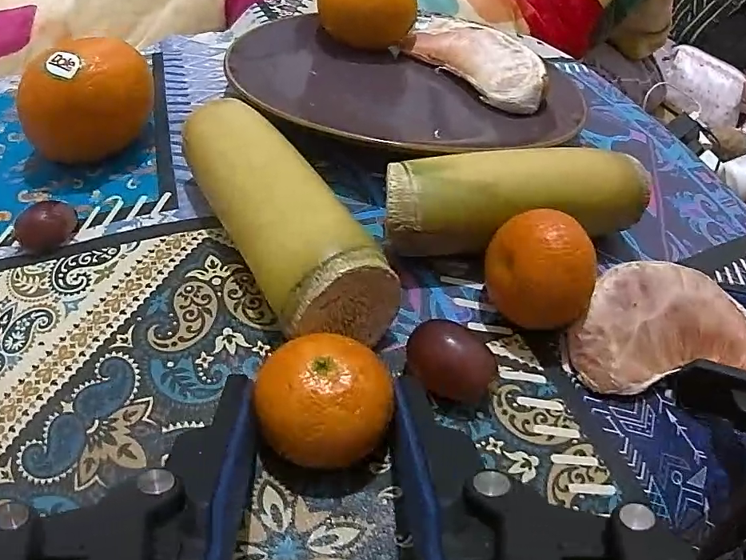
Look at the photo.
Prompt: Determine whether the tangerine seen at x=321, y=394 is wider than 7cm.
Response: no

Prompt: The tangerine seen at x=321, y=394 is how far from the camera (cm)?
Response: 10.4cm

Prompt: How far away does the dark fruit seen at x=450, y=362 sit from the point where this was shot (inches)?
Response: 4.8in

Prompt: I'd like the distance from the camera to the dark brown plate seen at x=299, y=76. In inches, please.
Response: 10.0in

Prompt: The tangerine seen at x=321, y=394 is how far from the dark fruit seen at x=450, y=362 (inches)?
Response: 1.5in

